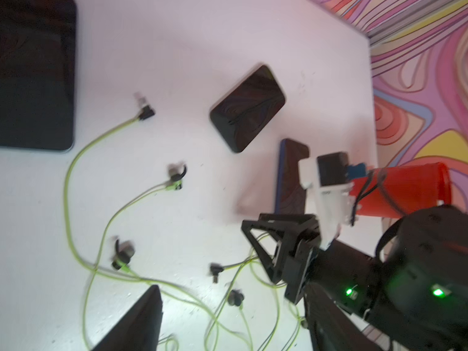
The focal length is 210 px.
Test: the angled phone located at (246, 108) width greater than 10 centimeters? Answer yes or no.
no

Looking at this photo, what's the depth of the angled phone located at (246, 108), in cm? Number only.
32.3

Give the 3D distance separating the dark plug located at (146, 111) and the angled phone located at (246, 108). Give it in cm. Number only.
15.0

